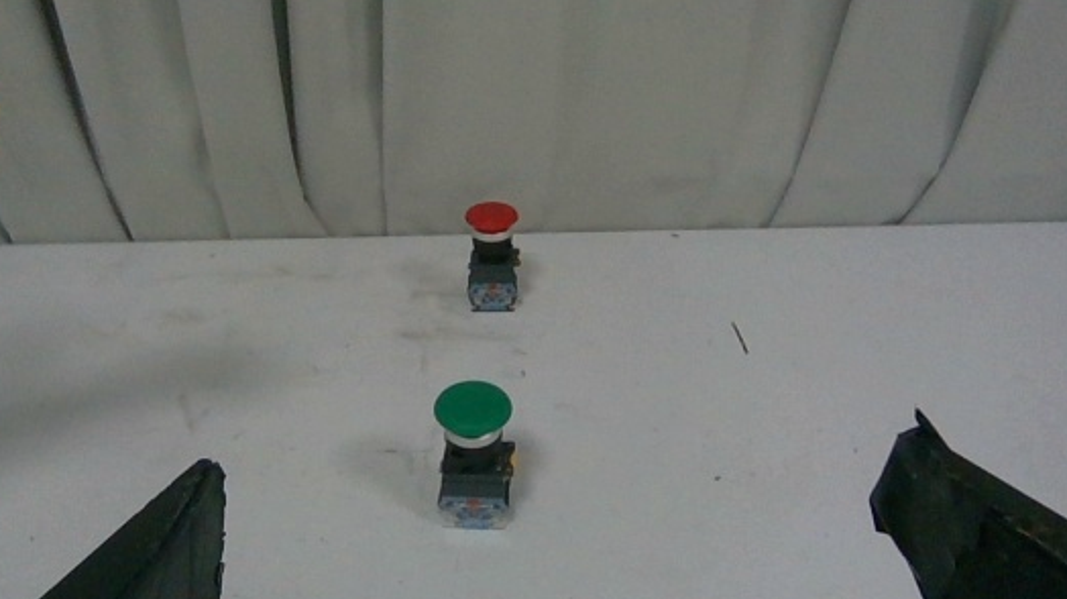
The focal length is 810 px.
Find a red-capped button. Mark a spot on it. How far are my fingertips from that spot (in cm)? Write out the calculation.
Where the fingertips would meet: at (523, 463), depth ≈ 10.0 cm
Red-capped button: at (487, 219), depth ≈ 57.5 cm
Ahead = object depth − fingertip depth = 57.5 − 10.0 = 47.5 cm
Right of the fingertips ≈ 1.2 cm
Down from the fingertips ≈ -6.6 cm
Total distance = √(ahead² + right² + down²) = √(47.5² + 1.2² + (-6.6)²) = 48.0 cm
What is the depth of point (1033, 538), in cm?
7.7
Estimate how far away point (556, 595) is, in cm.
39.1
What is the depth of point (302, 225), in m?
0.70
